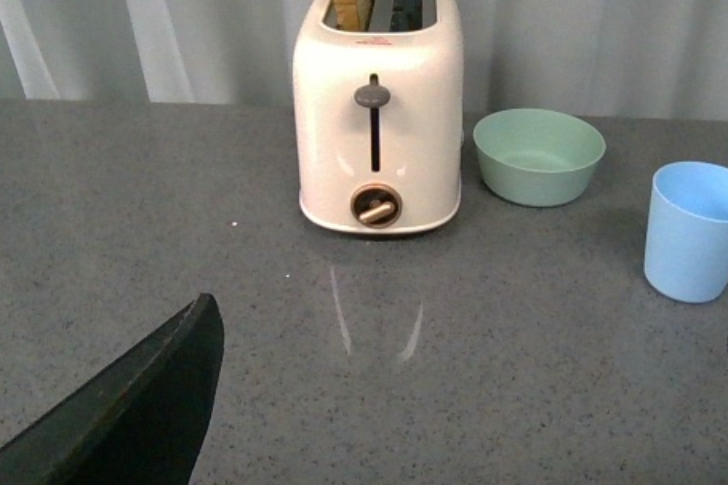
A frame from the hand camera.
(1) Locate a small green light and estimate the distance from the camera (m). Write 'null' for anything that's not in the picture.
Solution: null
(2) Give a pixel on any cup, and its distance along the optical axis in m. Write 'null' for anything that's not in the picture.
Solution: column 703, row 231, 0.43 meters
